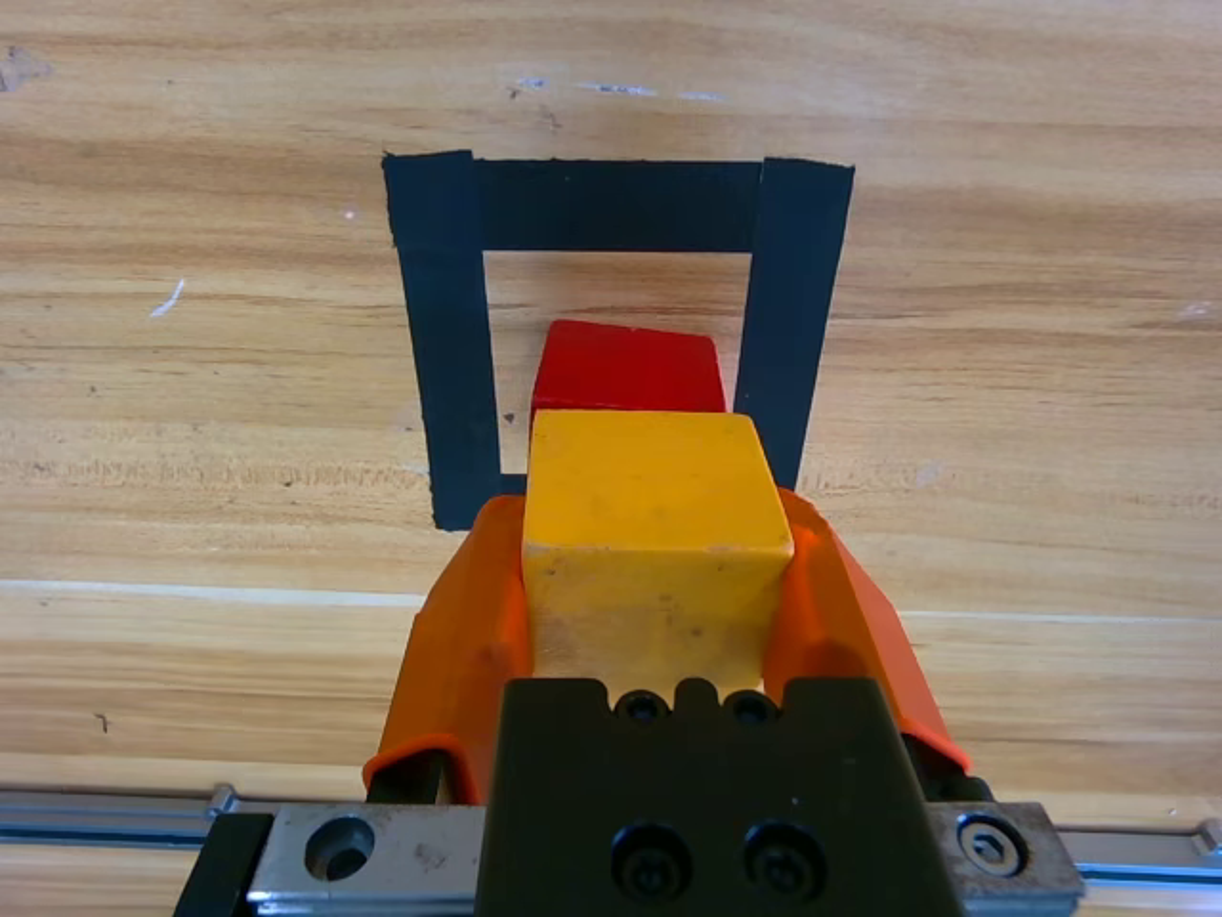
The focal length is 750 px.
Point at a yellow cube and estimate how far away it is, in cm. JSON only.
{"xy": [655, 539], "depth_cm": 11.2}
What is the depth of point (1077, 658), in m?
0.243
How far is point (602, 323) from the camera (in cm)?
18.3
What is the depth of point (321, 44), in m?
0.151
